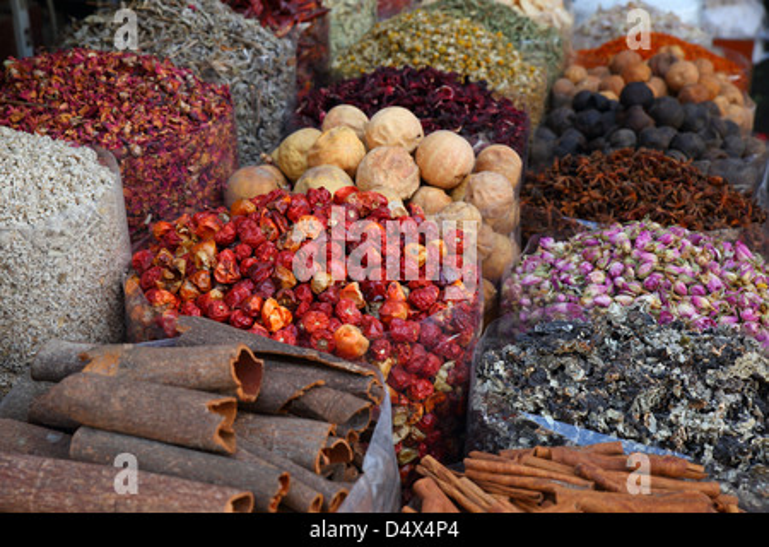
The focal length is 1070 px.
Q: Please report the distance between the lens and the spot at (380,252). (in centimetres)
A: 72.2 cm
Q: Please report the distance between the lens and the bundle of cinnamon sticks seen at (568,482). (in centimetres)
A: 59.6 cm
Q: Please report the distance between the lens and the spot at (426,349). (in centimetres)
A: 69.3 cm
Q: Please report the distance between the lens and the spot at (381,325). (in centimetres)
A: 68.4 cm
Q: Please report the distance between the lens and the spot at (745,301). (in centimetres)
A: 78.5 cm
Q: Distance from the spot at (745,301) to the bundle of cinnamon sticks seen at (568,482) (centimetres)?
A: 26.8 cm
